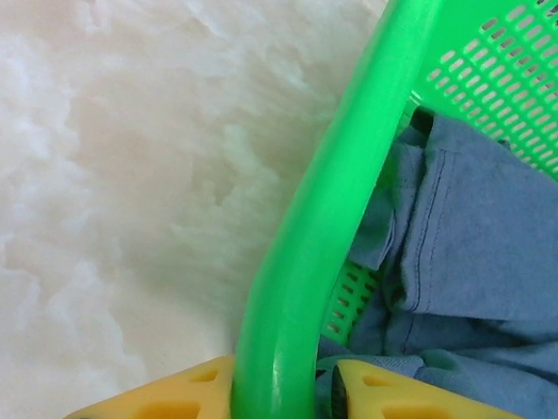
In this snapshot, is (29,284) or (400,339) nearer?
(29,284)

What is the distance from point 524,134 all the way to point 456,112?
1.65 inches

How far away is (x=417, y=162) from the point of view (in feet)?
0.60

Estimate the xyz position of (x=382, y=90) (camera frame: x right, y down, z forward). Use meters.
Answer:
(0.023, -0.027, 0.094)

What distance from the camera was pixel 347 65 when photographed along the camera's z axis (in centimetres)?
24.8

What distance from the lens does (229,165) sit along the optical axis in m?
0.19

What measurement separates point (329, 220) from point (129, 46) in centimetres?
14.4

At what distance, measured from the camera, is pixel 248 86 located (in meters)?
0.21

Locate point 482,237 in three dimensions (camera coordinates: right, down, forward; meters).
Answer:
(0.089, 0.012, 0.180)

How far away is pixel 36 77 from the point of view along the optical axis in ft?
0.53

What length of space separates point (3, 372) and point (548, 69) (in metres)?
0.26

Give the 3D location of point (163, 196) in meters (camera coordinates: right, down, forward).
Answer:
(-0.047, -0.005, 0.172)

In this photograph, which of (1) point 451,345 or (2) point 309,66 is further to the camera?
(2) point 309,66

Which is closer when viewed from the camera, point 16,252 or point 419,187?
point 16,252

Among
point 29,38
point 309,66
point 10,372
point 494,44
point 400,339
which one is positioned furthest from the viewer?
point 309,66

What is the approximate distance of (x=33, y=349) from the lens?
136 mm

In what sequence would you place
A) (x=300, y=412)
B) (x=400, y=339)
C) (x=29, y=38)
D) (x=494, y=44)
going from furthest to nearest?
(x=494, y=44) → (x=400, y=339) → (x=29, y=38) → (x=300, y=412)

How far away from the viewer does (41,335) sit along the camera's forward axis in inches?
5.45

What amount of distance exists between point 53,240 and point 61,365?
0.04 m

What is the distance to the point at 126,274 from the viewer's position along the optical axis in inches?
6.17

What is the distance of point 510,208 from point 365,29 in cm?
14.7

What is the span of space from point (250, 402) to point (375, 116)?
0.205ft

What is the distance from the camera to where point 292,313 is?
7.4cm
